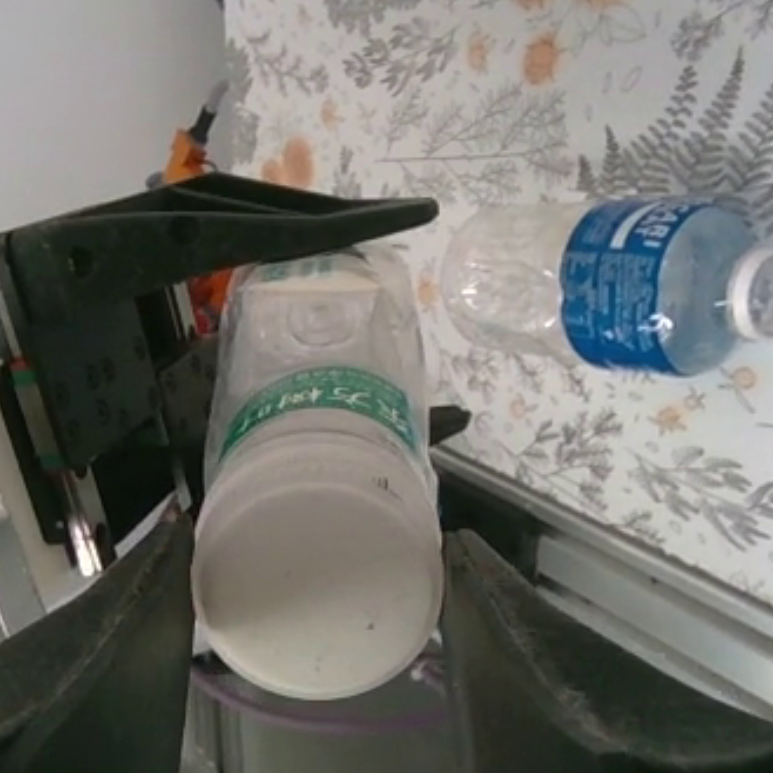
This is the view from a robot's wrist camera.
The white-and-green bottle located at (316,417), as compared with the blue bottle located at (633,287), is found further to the left in the image.
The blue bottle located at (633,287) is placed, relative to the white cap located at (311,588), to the right in this shot.
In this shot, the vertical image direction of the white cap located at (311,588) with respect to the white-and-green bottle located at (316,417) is down.
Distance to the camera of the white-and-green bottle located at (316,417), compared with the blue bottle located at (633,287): closer.
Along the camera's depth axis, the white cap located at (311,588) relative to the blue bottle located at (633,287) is closer.
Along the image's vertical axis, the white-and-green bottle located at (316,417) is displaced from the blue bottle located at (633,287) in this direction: down.
